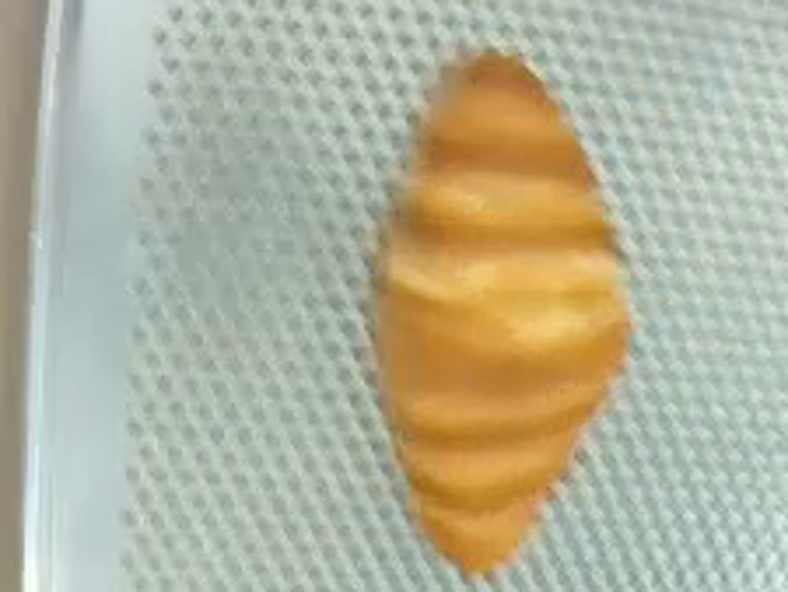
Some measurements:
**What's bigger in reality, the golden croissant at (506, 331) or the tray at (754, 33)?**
The tray.

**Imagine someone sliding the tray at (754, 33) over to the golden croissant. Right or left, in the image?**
Left.

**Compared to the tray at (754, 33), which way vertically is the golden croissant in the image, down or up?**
Down.

